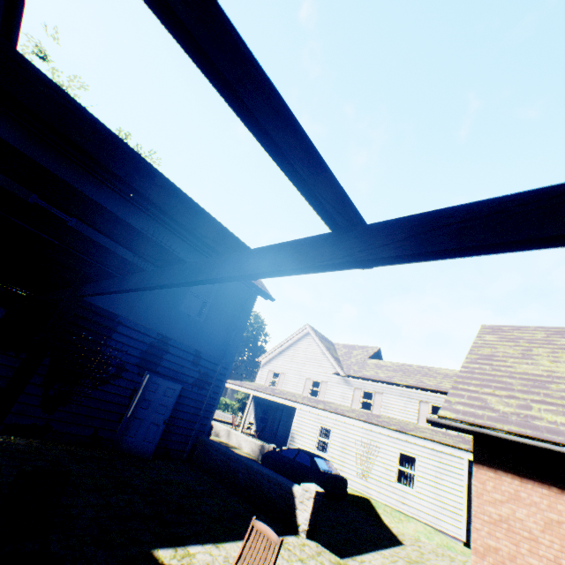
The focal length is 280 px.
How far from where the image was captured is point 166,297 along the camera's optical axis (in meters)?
9.71

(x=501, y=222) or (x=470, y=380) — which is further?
(x=470, y=380)

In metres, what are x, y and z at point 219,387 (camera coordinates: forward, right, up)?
(11.05, -2.47, -4.09)

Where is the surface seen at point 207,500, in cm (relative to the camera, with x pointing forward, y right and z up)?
(681, -182, -527)

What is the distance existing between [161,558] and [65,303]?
3916mm

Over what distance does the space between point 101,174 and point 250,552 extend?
923cm

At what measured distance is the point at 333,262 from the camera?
3.51ft

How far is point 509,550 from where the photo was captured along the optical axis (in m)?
4.71

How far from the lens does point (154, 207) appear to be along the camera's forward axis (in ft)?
4.65

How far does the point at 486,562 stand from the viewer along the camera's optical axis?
4801 mm

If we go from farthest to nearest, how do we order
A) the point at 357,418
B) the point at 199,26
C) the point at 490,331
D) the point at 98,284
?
the point at 357,418, the point at 490,331, the point at 98,284, the point at 199,26

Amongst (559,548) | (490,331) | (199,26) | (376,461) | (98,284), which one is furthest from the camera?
(376,461)

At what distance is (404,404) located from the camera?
20438 millimetres

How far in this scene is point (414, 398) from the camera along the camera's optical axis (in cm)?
2025

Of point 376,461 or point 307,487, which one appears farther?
point 376,461

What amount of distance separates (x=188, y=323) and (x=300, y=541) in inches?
274

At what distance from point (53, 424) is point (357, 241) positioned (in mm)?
9583

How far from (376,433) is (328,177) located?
18171 millimetres

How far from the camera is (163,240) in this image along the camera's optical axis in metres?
9.77

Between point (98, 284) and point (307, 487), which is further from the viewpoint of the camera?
point (307, 487)

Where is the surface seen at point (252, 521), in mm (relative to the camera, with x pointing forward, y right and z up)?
(3484, -365, -2945)

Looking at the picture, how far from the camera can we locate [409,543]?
35.0 ft

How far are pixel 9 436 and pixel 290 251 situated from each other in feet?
30.2
